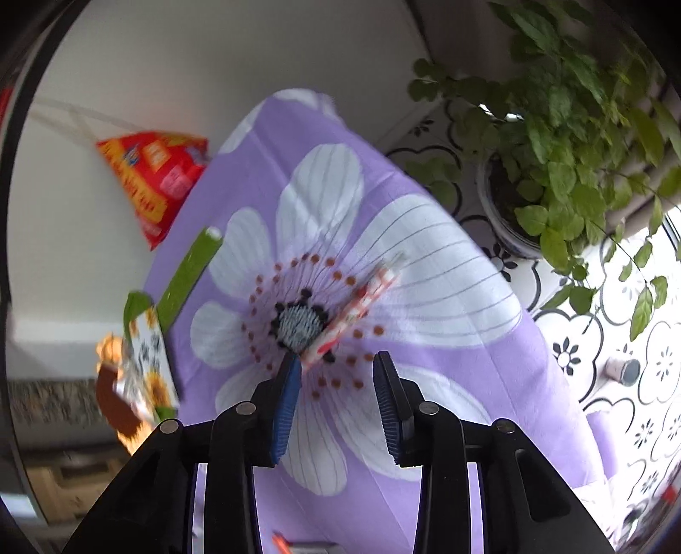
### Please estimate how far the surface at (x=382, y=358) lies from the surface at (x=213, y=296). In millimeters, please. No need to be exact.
170 millimeters or so.

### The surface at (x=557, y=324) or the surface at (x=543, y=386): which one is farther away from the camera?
My answer is the surface at (x=557, y=324).

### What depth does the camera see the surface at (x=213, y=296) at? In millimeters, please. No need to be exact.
The surface at (x=213, y=296) sits about 217 millimeters away.

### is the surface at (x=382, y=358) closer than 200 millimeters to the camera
Yes

